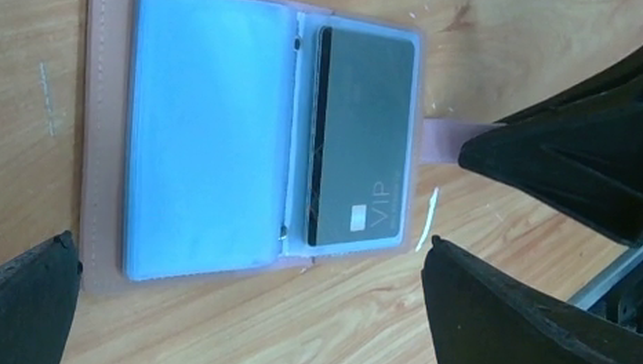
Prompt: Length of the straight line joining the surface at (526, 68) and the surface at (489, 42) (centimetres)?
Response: They're about 4.1 centimetres apart.

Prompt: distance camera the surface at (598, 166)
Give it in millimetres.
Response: It's 255 millimetres away.

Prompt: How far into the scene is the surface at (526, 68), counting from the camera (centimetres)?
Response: Estimated at 35.0 centimetres.

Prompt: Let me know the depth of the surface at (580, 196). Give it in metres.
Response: Depth: 0.267 metres.

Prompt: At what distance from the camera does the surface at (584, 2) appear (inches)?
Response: The depth is 15.1 inches.

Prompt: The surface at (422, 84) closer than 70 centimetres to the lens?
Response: yes

